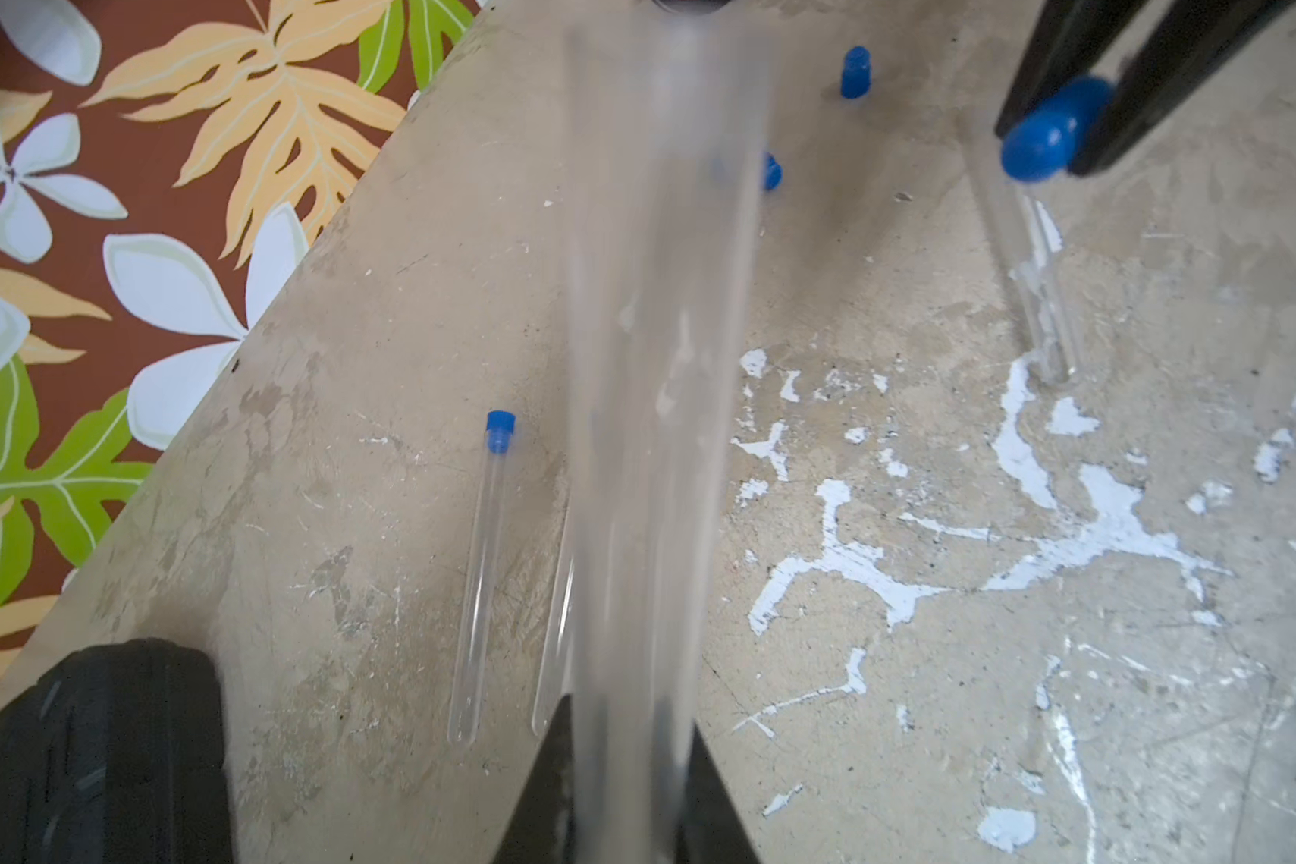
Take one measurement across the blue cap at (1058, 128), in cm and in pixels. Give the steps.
Physical size ~ 1.3 cm
Opposite edges: (1039, 106), (1077, 150)
Size in the image = sqrt((1077 - 1039)**2 + (150 - 106)**2) = 58 px
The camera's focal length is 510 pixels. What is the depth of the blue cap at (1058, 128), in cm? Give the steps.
Depth = focal length * physical size / size in the image = 510 * 1.3 / 58 = 11.4 cm
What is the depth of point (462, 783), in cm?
24.0
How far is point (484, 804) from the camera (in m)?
0.233
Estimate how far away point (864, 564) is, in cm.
21.2
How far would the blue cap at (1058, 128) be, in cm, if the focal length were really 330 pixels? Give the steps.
Depth = focal length * physical size / size in the image = 330 * 1.3 / 58 = 7.4 cm
